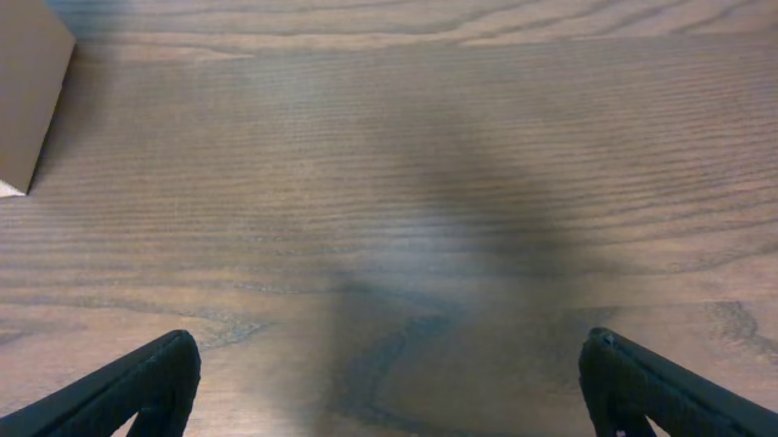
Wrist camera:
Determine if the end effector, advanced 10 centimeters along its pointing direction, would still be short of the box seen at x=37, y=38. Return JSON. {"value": true}
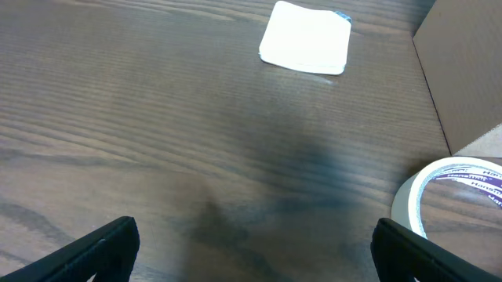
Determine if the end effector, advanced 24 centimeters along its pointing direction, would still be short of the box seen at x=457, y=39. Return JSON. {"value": false}
